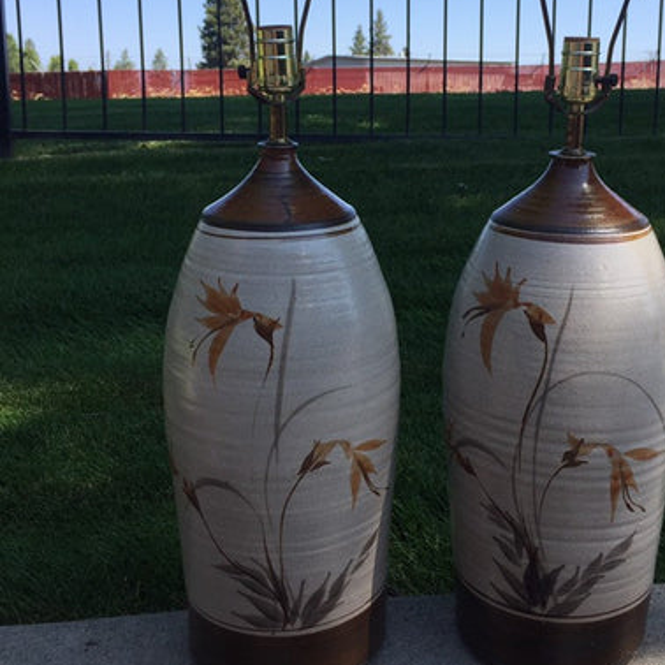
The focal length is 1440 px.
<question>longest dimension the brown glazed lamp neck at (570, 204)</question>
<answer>0.14 m</answer>
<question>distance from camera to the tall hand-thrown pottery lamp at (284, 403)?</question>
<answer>1.26 m</answer>
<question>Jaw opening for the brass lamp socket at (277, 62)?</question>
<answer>0.04 m</answer>
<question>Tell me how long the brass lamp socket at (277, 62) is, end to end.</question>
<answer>0.07 m</answer>
